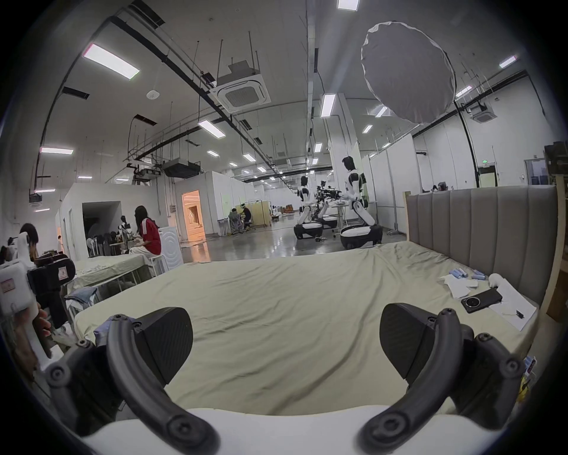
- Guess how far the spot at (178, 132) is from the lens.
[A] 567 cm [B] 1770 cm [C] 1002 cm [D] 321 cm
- [A] 567 cm
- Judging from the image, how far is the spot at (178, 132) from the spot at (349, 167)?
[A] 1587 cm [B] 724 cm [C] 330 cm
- [B] 724 cm
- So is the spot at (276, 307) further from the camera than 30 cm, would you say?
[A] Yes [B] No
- [A] Yes
